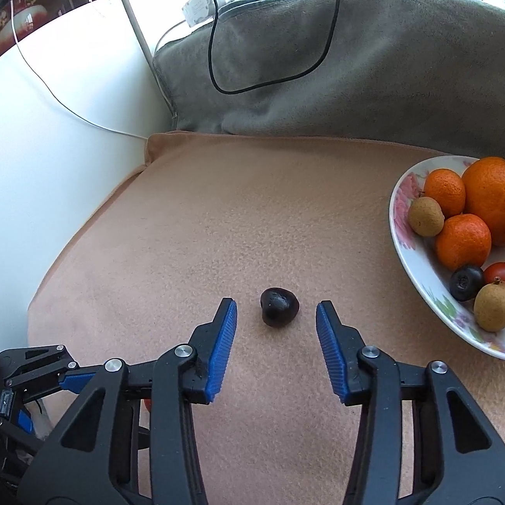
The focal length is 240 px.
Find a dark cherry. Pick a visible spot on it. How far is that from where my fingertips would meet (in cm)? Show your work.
Where the fingertips would meet: at (275, 311), depth ≈ 12.9 cm
Dark cherry: at (279, 312), depth ≈ 13.7 cm
Ahead = object depth - fingertip depth = 13.7 - 12.9 = 0.8 cm
Right of the fingertips ≈ 0.2 cm
Down from the fingertips ≈ 0.3 cm
Straight-line distance = sqrt(ahead^2 + right^2 + down^2) = sqrt(0.8^2 + 0.2^2 + 0.3^2) = 0.9 cm
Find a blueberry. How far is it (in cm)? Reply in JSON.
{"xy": [465, 282], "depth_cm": 9.9}
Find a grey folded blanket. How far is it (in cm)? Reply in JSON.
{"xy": [350, 86], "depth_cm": 18.1}
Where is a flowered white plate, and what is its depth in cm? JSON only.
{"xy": [408, 249], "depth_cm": 12.5}
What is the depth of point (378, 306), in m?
0.136
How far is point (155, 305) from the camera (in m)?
0.181
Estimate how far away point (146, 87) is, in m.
0.329
